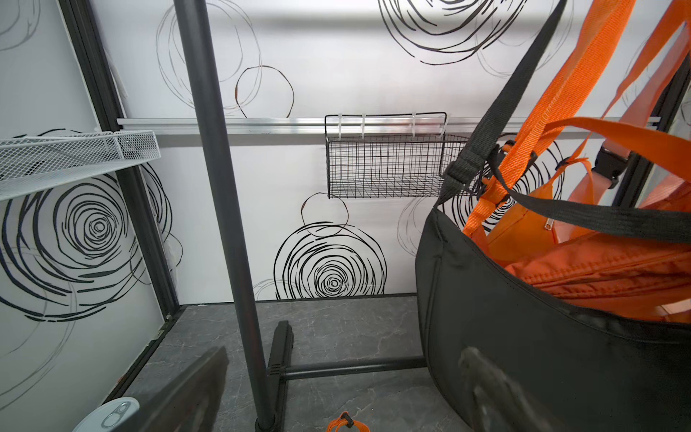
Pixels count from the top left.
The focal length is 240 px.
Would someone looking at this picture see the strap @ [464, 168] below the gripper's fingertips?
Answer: no
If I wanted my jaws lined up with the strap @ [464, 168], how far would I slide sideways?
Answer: 11.6 cm right
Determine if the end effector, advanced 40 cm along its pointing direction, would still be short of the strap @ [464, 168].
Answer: no
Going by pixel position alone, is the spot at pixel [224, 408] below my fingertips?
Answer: yes
